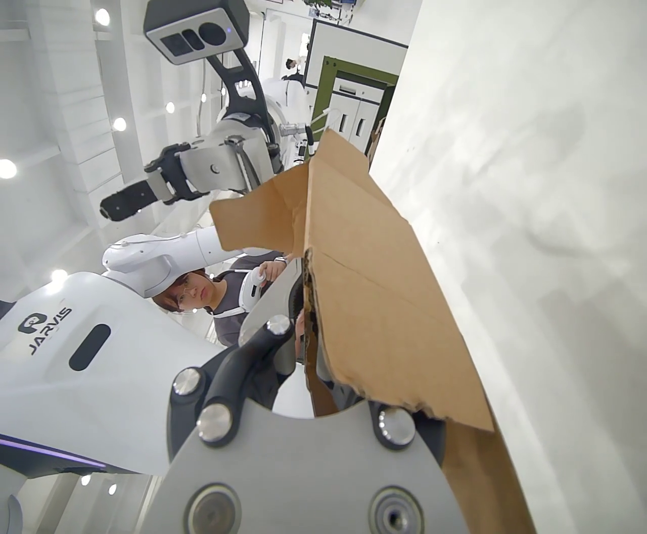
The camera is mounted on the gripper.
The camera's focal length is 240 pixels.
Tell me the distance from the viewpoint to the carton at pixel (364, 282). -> 8.5 cm
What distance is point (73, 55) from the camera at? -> 322.0 cm
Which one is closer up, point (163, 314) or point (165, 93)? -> point (163, 314)
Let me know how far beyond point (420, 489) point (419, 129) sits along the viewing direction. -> 35.8 cm
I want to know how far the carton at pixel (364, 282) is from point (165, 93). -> 677.3 cm
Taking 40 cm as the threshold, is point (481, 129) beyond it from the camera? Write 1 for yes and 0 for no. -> 0
